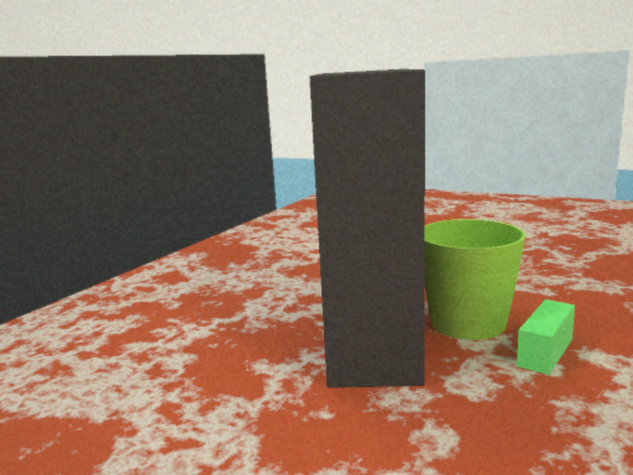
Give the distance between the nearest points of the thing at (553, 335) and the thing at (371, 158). 72 millimeters
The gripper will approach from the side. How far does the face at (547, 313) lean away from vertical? 90°
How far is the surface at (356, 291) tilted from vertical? 0°
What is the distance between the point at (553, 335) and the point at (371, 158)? 187 millimeters
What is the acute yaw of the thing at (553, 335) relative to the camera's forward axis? 38°
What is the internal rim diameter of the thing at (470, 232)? 83 millimeters
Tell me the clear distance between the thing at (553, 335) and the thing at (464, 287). 23 millimeters
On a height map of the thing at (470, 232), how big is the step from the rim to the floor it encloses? 77 millimeters
